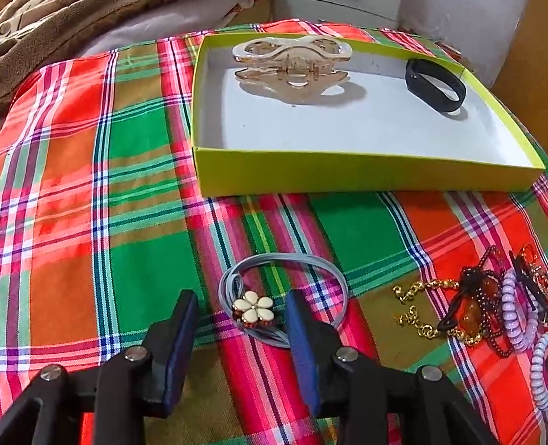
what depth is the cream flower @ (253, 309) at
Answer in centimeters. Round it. 12 cm.
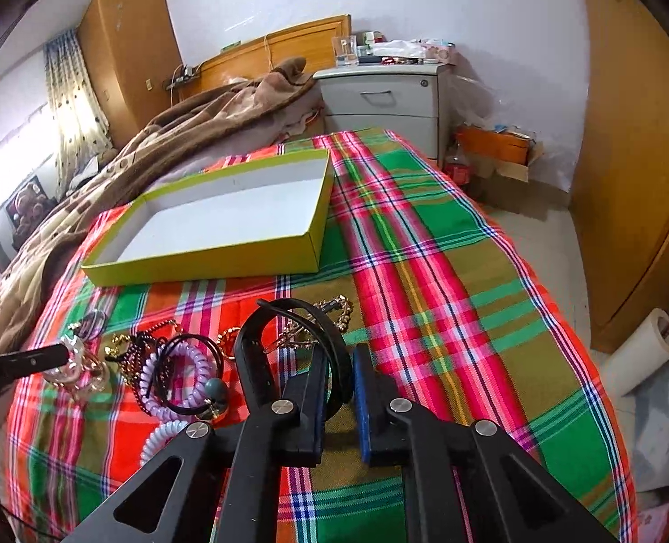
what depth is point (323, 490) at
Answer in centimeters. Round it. 10 cm.
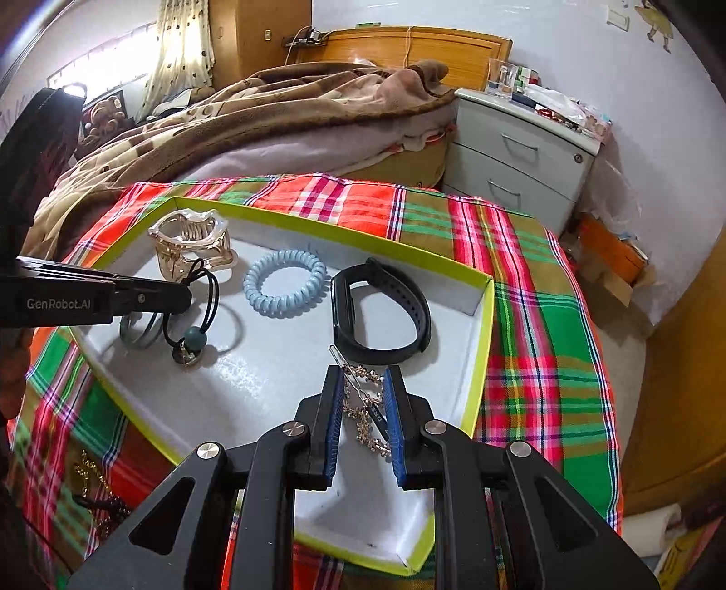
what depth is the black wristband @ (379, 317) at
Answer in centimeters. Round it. 16 cm.
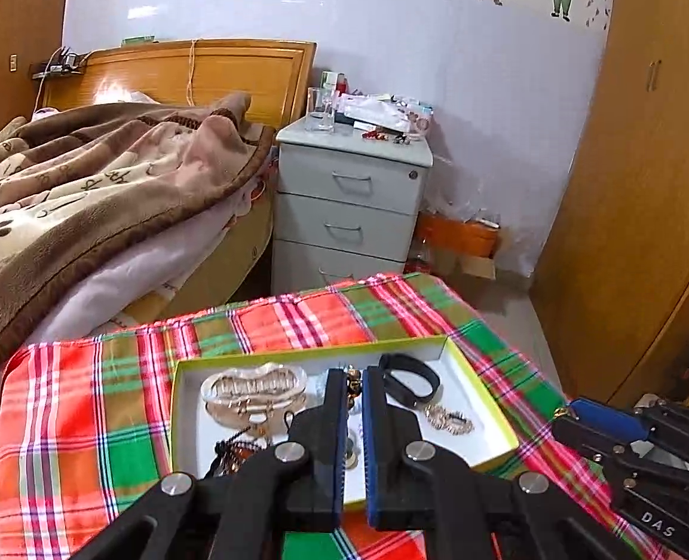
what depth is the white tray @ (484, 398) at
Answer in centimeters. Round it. 32 cm.
